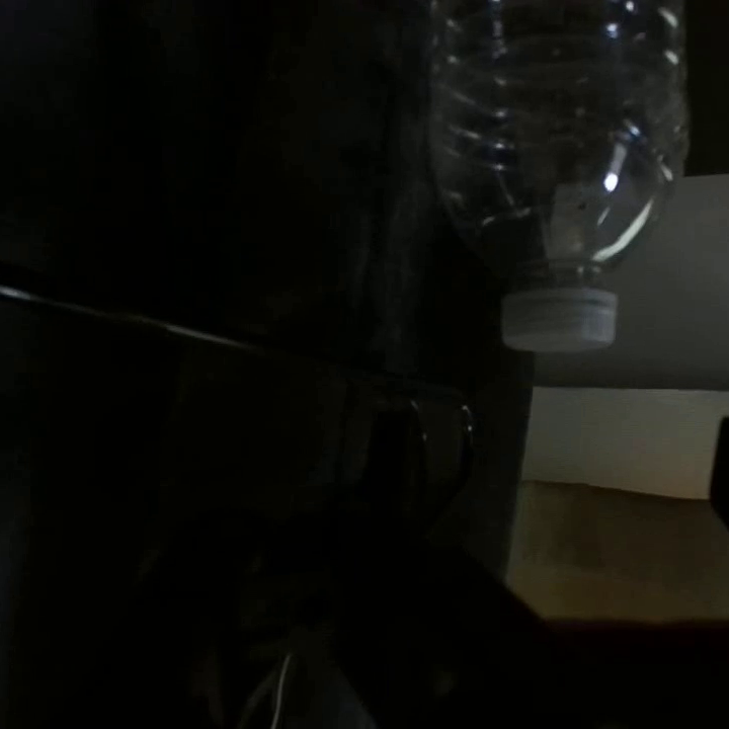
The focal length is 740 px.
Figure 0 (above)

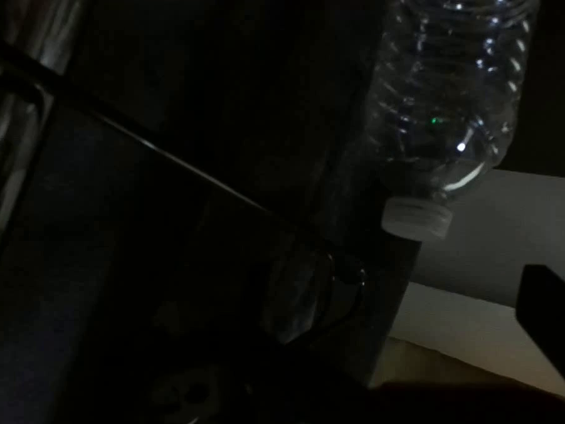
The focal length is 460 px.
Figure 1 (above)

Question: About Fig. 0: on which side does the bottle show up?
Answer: Right.

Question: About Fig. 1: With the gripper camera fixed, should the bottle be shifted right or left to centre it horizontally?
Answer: Left.

